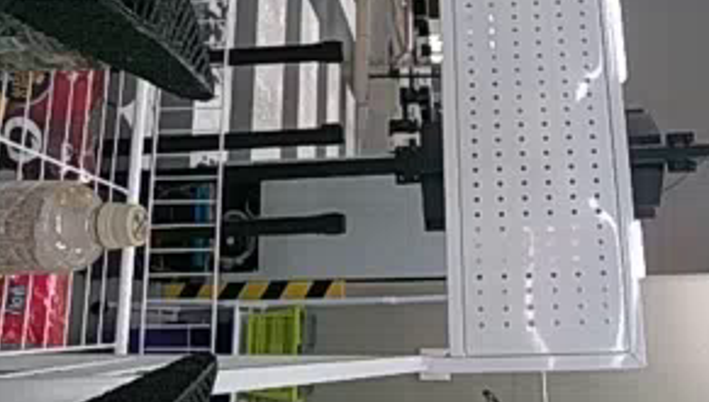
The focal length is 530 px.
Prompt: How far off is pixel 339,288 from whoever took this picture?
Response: 2196 millimeters.

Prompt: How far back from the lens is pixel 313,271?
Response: 2307 millimeters.

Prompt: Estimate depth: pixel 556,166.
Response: 530 millimeters.

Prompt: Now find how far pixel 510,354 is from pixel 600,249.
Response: 138 millimeters.

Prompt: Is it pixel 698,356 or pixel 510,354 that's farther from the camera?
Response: Pixel 698,356.

